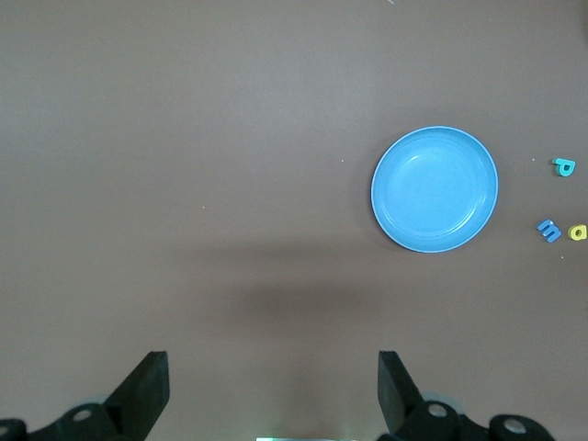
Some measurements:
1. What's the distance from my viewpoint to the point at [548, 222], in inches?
Somewhere near 22.7 in.
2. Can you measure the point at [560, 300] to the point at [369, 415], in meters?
My estimate is 0.389 m.
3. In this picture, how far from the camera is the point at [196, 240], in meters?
Maybe 0.594 m.
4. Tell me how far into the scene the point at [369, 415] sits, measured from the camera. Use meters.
The point at [369, 415] sits about 0.647 m away.
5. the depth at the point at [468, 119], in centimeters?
Approximately 55.4 cm.
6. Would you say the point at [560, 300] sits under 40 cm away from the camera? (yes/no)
No.
